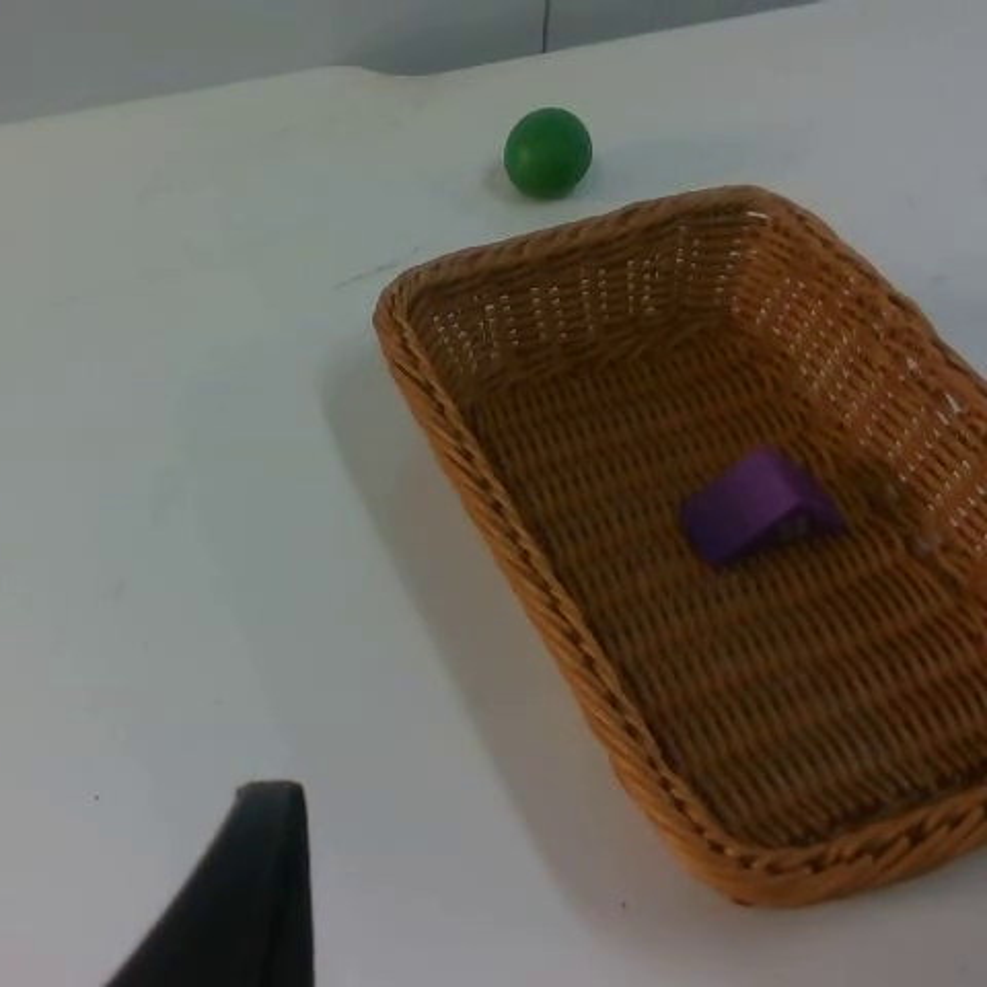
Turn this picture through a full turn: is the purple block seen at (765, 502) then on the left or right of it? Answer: right
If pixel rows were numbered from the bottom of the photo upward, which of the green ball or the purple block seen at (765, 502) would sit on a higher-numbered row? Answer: the green ball
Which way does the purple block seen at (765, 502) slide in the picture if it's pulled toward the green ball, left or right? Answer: left
